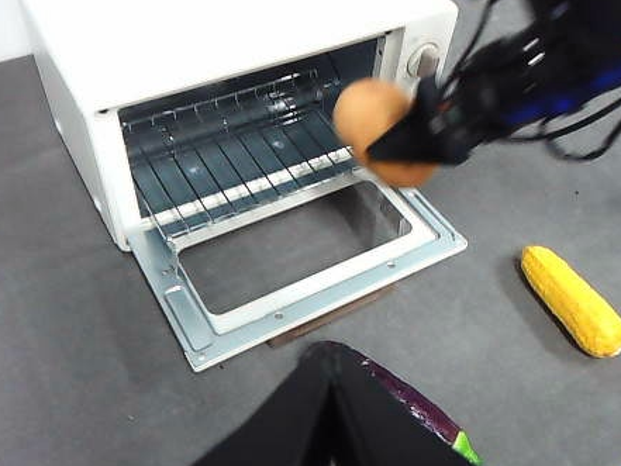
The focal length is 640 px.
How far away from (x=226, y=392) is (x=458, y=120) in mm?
301

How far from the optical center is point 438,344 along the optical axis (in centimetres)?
60.2

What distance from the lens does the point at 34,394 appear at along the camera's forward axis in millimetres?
546

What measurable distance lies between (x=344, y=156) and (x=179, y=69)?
0.236 m

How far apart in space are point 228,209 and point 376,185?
0.161 m

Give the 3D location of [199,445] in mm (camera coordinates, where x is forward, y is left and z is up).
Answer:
(528, 91, -174)

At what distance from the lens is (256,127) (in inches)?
28.62

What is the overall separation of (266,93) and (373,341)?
1.070 feet

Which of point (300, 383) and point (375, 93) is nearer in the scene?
point (300, 383)

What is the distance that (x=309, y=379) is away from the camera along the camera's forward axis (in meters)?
0.110

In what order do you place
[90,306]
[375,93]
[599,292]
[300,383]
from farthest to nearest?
[599,292], [90,306], [375,93], [300,383]

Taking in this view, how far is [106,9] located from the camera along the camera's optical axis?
0.549 meters

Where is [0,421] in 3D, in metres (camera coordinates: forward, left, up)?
(0.530, 0.251, -0.154)

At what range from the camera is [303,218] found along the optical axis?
2.257ft

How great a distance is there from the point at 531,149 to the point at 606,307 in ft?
0.842

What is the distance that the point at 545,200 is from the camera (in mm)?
730

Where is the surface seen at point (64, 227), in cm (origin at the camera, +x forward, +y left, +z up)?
(66.1, 25.0, 0.6)

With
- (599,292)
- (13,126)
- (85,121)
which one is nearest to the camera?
(85,121)

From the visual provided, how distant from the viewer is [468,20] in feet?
3.116

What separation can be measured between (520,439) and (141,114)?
0.500m

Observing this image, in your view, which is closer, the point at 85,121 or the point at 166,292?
the point at 85,121

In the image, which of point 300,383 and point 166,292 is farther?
point 166,292

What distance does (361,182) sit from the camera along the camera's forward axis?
2.370 ft
